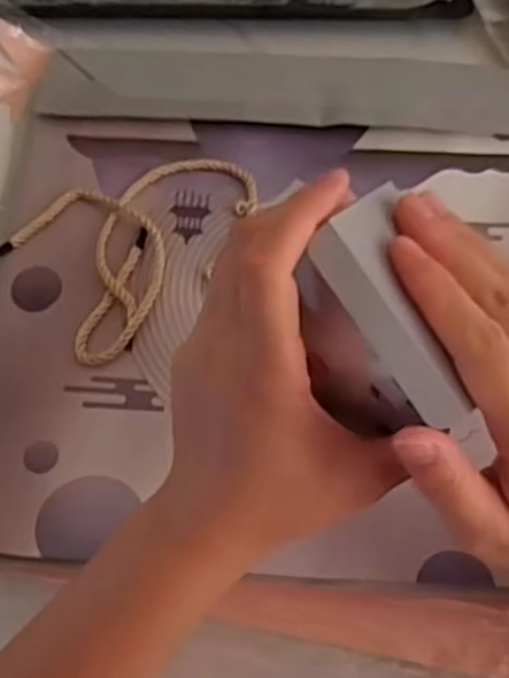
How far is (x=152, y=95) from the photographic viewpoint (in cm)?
50.8

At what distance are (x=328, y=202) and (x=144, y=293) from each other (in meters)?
0.20

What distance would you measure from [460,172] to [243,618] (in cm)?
29.7

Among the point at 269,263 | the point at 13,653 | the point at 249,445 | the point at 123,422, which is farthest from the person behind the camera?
the point at 123,422

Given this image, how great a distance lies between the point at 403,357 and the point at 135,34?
389 mm

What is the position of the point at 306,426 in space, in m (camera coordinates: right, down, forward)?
(0.019, 0.033, 0.279)

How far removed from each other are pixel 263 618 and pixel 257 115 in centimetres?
31.2

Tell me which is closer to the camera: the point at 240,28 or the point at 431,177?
the point at 431,177

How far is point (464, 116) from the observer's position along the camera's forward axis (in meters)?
0.50

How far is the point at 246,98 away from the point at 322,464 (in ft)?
1.00

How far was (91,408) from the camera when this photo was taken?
0.41 meters

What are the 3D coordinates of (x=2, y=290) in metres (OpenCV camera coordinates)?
(-0.144, -0.027, 0.442)

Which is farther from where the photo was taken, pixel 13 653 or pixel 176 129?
pixel 176 129

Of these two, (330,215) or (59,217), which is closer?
(330,215)

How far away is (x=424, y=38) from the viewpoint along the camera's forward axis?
21.84 inches

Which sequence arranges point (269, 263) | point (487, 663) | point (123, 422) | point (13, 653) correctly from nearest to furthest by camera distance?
point (269, 263) → point (13, 653) → point (487, 663) → point (123, 422)

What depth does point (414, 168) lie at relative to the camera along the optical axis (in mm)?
482

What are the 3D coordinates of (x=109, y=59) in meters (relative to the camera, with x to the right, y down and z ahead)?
(-0.098, -0.189, 0.533)

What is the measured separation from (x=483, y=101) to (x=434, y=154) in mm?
54

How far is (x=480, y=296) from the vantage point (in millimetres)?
269

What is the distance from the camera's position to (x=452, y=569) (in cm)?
36.9

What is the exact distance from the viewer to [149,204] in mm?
464

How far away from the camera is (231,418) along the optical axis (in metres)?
0.29
